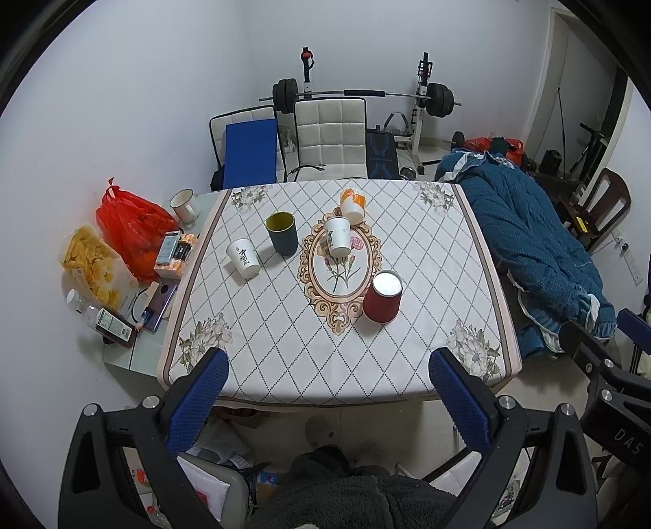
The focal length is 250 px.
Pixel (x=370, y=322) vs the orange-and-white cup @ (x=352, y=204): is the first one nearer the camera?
yes
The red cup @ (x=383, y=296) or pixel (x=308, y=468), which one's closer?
the red cup @ (x=383, y=296)
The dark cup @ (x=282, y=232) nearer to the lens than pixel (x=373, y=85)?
yes
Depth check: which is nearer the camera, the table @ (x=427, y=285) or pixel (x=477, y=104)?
the table @ (x=427, y=285)
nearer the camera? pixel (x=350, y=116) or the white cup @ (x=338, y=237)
the white cup @ (x=338, y=237)
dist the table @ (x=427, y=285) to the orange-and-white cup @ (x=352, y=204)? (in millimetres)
approx. 285mm
